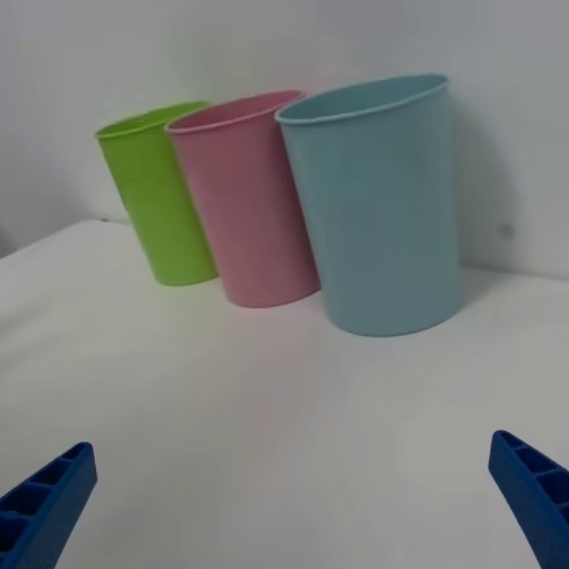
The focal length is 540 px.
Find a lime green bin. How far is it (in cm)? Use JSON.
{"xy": [142, 164], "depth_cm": 67.4}
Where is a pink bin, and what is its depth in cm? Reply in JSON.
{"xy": [237, 170], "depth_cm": 56.1}
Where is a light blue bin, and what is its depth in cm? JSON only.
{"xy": [375, 184], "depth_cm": 45.4}
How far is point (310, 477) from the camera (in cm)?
39.9
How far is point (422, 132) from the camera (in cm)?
43.9
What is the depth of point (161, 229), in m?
0.722
